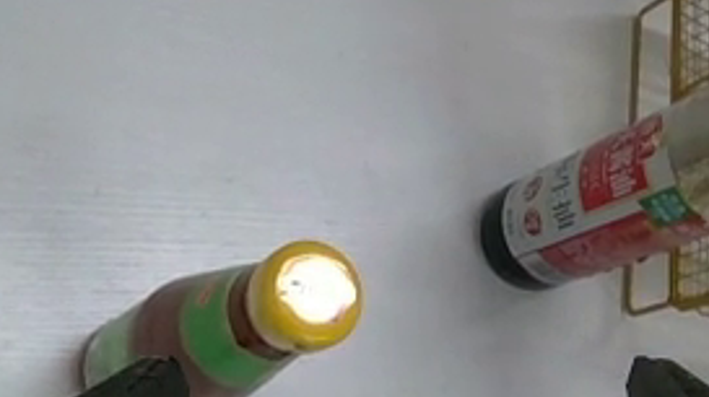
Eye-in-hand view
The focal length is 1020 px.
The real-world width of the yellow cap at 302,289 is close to 0.03 meters.
